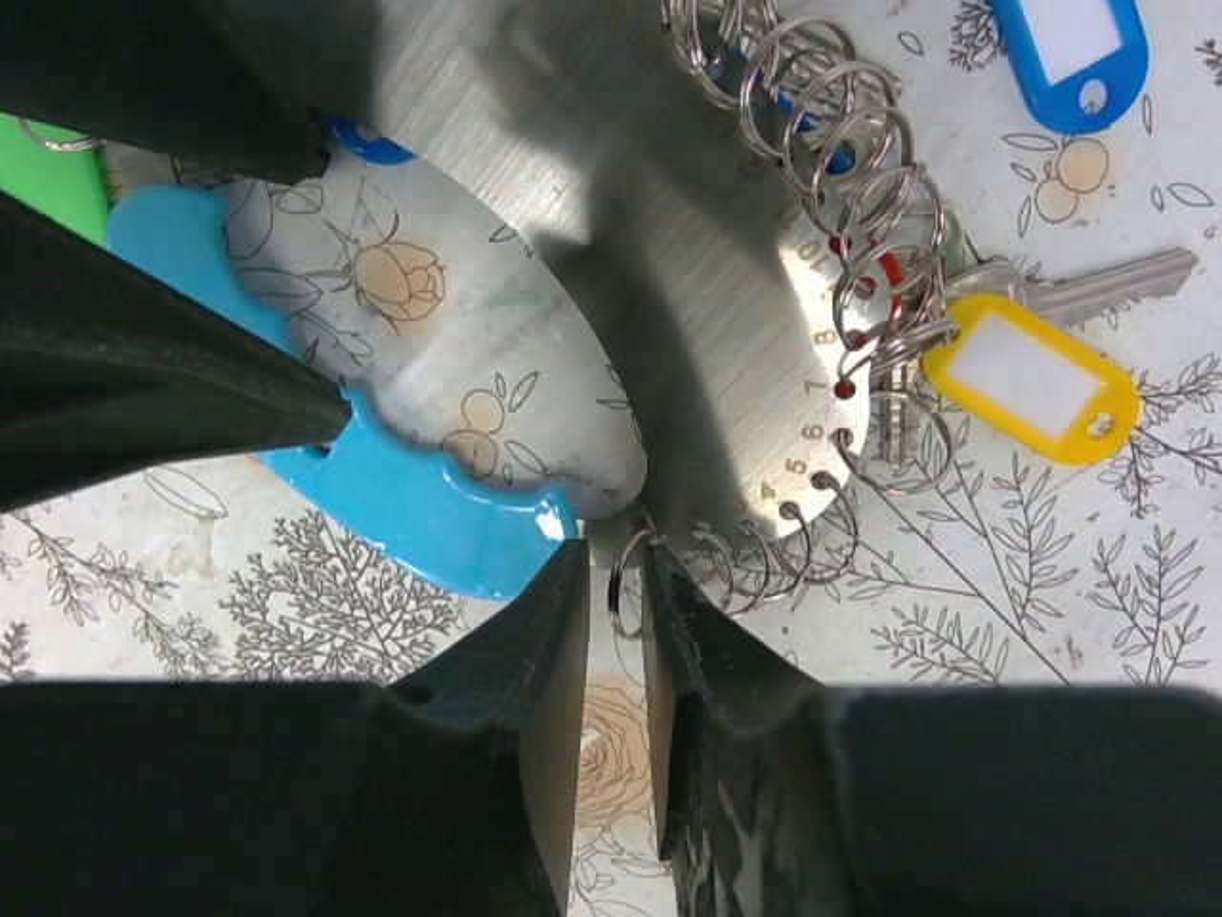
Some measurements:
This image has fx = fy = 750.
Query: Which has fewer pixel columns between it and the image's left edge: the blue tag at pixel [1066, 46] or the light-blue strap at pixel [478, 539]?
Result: the light-blue strap
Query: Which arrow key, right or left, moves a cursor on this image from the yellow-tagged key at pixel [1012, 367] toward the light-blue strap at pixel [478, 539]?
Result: left
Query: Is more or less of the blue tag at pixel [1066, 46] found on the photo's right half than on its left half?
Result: more
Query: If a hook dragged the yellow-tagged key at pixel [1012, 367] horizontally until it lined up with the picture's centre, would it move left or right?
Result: left
